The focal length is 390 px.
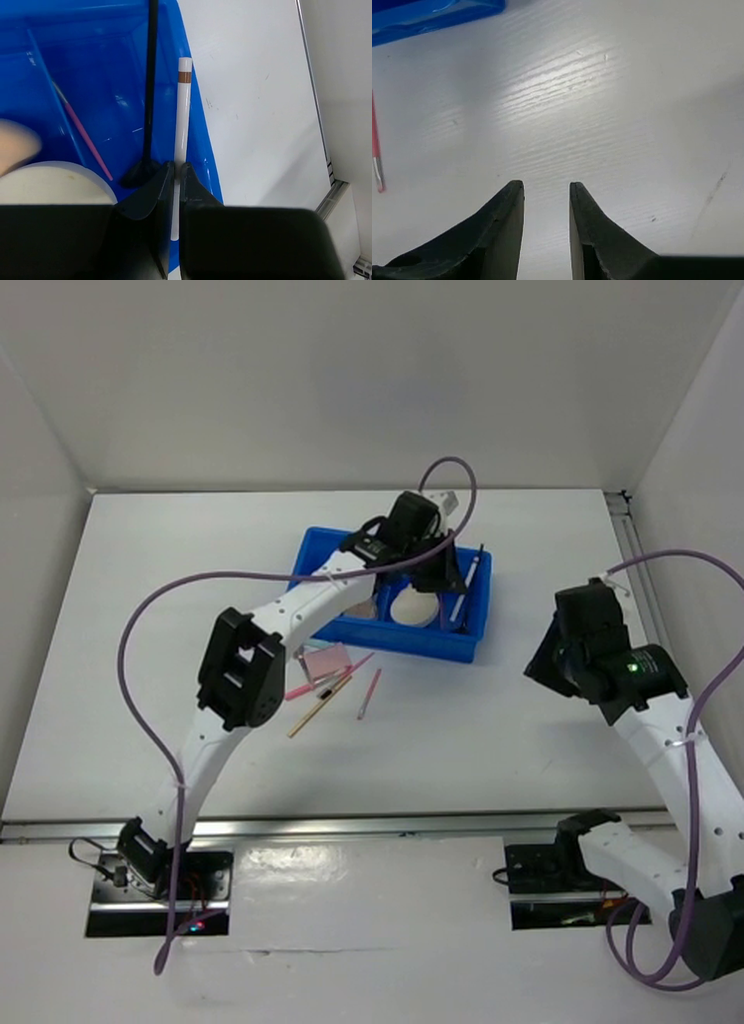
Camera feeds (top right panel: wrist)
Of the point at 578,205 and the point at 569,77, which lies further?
the point at 569,77

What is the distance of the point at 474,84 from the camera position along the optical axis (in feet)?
1.118

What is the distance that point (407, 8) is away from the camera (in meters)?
0.249

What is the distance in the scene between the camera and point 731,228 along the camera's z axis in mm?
301

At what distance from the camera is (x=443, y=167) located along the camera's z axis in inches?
14.55

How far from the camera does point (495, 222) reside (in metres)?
0.101

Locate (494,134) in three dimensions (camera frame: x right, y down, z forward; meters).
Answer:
(-0.056, -0.005, 0.346)

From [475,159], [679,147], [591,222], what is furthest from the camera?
[475,159]

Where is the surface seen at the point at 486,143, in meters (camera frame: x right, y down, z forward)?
(-0.064, 0.003, 0.350)

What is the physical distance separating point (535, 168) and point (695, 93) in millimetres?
144

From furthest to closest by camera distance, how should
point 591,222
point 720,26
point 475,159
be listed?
point 475,159, point 720,26, point 591,222

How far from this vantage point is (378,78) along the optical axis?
37.0 cm

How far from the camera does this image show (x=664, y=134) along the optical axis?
0.301m

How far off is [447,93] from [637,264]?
30.7cm

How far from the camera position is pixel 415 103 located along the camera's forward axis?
36.4 centimetres

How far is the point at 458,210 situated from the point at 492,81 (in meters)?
0.132

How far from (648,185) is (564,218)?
0.080m

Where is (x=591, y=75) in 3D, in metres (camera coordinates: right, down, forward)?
(0.027, -0.050, 0.308)

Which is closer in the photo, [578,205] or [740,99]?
[578,205]

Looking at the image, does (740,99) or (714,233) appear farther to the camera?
(714,233)

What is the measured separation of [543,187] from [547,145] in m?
0.038

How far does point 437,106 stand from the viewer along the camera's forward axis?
0.357m

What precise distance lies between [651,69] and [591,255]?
23.6cm
